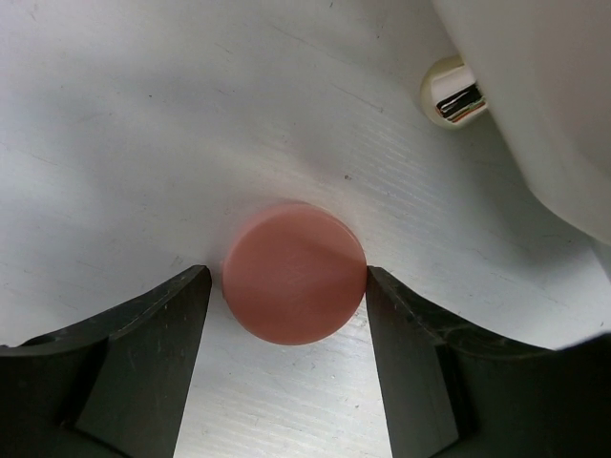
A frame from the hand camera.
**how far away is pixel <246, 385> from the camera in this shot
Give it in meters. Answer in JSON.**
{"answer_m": 0.168}

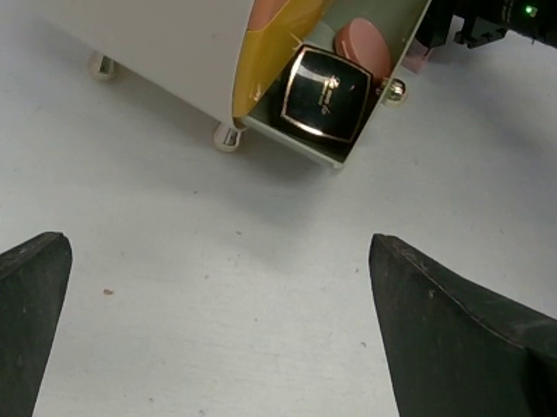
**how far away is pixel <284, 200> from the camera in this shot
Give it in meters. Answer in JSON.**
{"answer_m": 0.444}

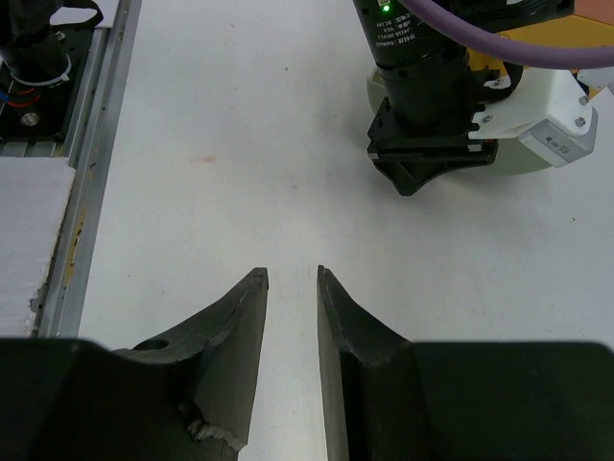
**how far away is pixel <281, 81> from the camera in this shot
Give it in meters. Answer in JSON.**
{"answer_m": 0.505}

